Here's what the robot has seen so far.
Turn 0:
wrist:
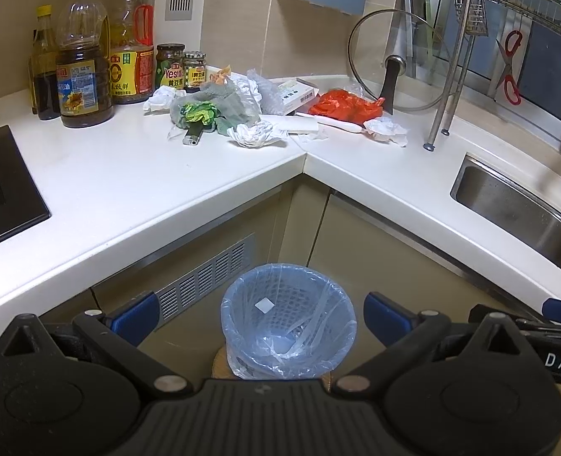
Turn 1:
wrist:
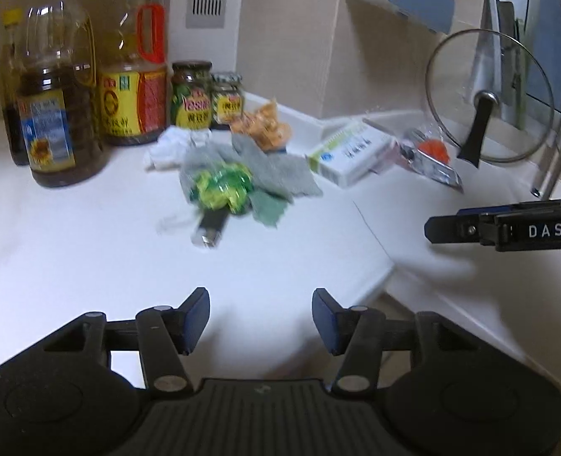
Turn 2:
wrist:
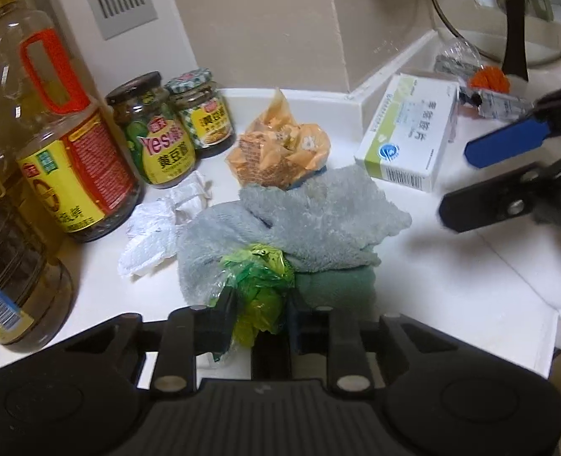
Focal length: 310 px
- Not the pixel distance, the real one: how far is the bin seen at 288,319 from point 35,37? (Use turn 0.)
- Roughly 0.808 metres in a straight line.
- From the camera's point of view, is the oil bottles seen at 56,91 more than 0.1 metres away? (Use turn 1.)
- Yes.
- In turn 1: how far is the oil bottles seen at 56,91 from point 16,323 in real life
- The distance is about 0.246 metres.
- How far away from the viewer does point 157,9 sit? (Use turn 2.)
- Close to 0.298 metres.
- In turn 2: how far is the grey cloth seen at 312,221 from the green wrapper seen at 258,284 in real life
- Straight line: 0.045 metres.
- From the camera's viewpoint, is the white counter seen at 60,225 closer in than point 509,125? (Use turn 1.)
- Yes.
